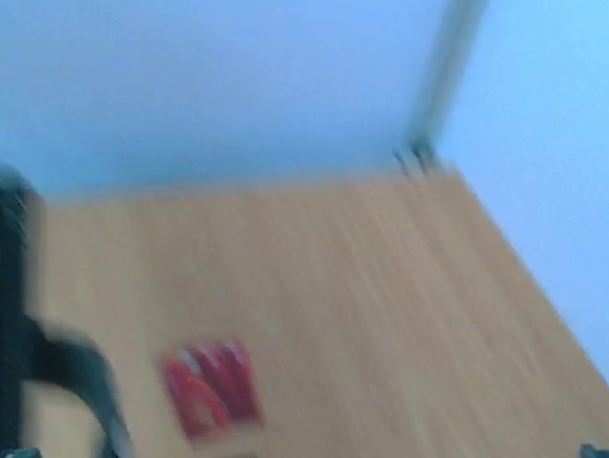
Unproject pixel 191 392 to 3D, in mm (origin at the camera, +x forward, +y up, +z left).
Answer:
(484, -136, 94)

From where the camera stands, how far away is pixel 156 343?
1.688 ft

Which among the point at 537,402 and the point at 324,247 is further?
the point at 324,247

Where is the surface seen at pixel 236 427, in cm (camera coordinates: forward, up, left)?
(46.8, -15.9, 5.5)

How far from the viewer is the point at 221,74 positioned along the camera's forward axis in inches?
26.60

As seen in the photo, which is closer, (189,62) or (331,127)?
(189,62)

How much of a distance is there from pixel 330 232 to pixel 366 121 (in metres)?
0.205

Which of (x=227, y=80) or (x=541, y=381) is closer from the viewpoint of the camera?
(x=541, y=381)

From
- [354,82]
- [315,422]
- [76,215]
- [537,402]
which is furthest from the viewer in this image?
[354,82]

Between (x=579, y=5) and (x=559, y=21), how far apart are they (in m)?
0.028

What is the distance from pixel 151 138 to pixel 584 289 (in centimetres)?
50.1

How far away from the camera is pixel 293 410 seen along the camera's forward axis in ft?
1.595

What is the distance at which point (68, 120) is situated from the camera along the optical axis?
659 millimetres

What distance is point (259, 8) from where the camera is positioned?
635 millimetres

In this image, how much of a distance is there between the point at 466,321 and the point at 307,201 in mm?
218

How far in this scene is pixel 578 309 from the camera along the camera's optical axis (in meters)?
0.594

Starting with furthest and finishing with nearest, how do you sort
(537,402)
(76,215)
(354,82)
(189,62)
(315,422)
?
(354,82) > (189,62) > (76,215) > (537,402) > (315,422)

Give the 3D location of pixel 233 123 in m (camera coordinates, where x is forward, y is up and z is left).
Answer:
(0.725, 0.126, 0.085)

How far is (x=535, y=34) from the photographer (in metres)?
0.617

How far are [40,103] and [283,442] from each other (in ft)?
1.429

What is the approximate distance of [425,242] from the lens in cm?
65.4

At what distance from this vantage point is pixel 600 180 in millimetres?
553

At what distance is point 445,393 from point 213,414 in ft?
0.668
